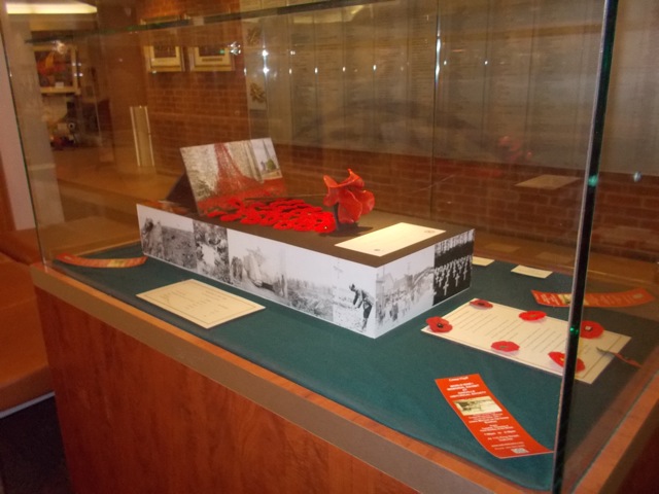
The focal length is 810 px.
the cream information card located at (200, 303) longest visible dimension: 0.7 feet
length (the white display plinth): 1.8 feet
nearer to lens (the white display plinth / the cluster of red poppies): The white display plinth
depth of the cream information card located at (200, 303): 4.7 feet
